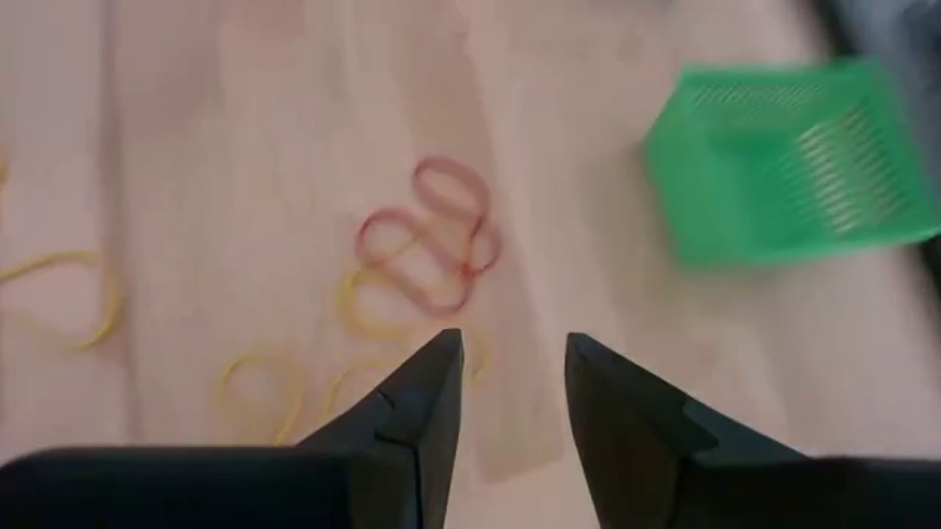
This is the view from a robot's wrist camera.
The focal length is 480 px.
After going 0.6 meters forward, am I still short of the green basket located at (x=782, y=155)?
nope
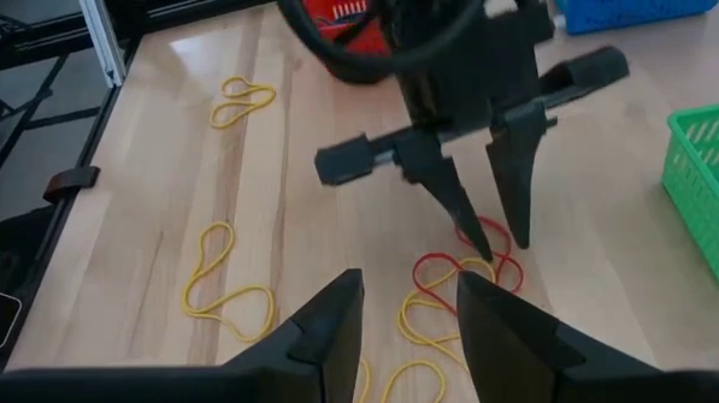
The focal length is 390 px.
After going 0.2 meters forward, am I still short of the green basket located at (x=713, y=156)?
nope
